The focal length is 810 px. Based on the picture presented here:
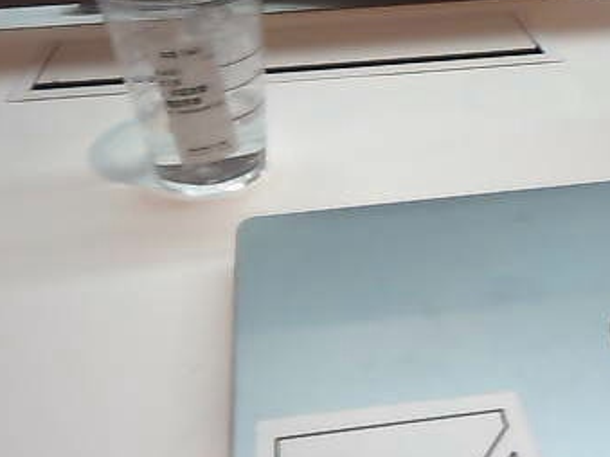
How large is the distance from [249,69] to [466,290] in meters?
0.172

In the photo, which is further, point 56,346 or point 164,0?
point 164,0

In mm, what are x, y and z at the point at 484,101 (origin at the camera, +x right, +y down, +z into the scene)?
(119, -84, 531)

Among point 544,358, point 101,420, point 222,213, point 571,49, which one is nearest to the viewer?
point 544,358

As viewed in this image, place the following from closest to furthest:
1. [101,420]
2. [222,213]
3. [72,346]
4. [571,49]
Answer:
[101,420]
[72,346]
[222,213]
[571,49]

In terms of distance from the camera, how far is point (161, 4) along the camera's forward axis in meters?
0.390

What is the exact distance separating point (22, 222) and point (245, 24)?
158 millimetres

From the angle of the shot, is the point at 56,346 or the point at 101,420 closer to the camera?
the point at 101,420

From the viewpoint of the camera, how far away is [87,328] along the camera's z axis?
1.209 feet

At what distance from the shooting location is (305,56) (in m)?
0.622

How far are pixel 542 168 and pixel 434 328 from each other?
0.571 feet

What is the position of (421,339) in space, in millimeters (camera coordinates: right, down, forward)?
(45, 43, 314)

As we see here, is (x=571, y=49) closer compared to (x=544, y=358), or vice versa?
(x=544, y=358)

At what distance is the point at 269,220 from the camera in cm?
39.3

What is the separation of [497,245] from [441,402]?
0.098 metres

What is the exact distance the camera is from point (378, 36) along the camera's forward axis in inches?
25.45

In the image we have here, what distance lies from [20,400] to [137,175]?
17.6 cm

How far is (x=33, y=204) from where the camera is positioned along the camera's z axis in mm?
462

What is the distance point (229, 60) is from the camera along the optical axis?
41.4cm

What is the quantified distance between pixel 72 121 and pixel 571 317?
0.364 m

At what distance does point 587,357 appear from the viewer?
0.297 m

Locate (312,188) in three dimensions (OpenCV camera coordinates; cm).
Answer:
(0.4, -2.3, 45.5)

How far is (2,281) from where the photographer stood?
40.5 cm
